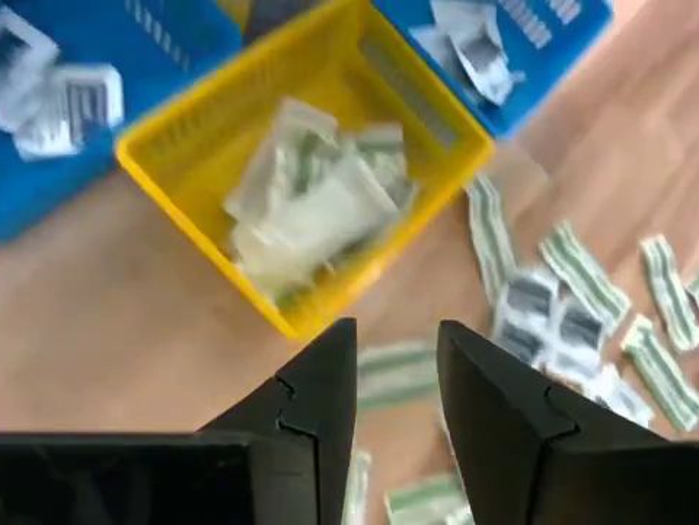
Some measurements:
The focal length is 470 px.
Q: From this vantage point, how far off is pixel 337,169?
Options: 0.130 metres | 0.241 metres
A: 0.241 metres
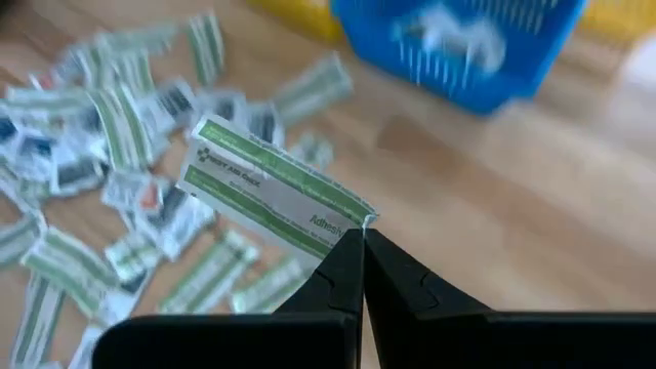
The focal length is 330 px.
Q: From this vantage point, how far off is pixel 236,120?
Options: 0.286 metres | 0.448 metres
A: 0.286 metres
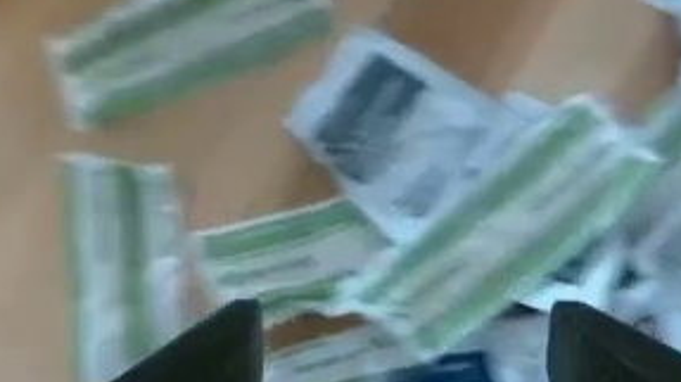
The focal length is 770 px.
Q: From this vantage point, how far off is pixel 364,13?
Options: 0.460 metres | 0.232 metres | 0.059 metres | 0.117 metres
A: 0.232 metres
